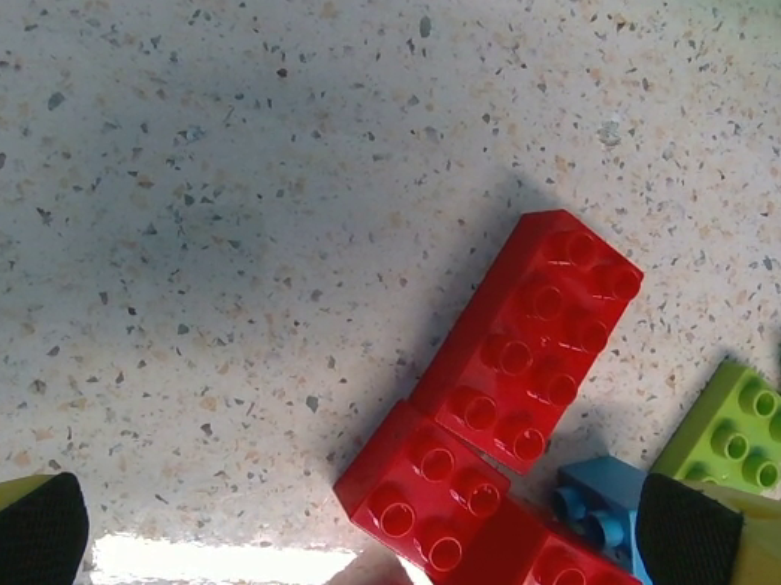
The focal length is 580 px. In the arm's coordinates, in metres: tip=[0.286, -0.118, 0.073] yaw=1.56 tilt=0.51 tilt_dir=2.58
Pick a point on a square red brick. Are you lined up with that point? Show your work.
Square red brick: at (429, 488)
Where the gripper would land: (296, 413)
Offset right in the picture ≈ 0.030 m
Offset up in the picture ≈ -0.017 m
Picture right, in the arm's axes = (cos(yaw), sin(yaw)) = (cos(1.56), sin(1.56)) = (0.011, 1.000)
Picture up, in the arm's axes = (-sin(yaw), cos(yaw)) = (-1.000, 0.011)
Move = offset right * picture right + offset up * picture up = 0.030 * (0.011, 1.000) + (-0.017) * (-1.000, 0.011) = (0.017, 0.030) m
New position = tip + move = (0.286, -0.118) + (0.017, 0.030) = (0.303, -0.088) m
Length of the move = sqrt(0.017^2 + 0.030^2) = 0.034 m
Lined up (within 0.02 m)? 0.034 >= 0.02, so no
